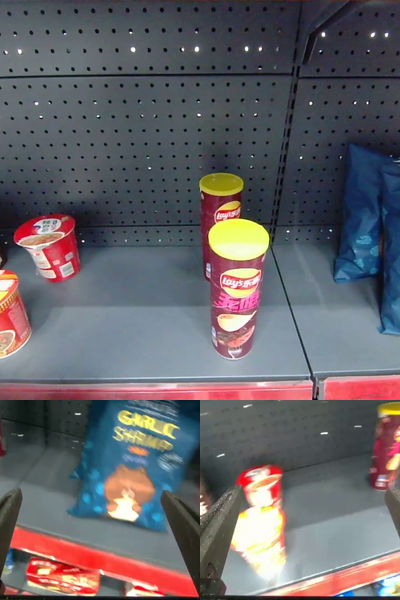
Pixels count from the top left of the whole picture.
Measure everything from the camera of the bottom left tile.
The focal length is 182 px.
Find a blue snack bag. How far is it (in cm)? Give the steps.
Location: (136, 461)
Opposite edges: (93, 439), (183, 470)
Size in pixels = sqrt((183 - 93)^2 + (470 - 439)^2) = 95 px
Physical size ≈ 16.7 cm
Depth = focal length * physical size / size in pixels = 182 * 16.7 / 95 = 32.0 cm
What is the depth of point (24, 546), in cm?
34.8
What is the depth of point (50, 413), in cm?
48.9
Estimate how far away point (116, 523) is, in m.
0.372
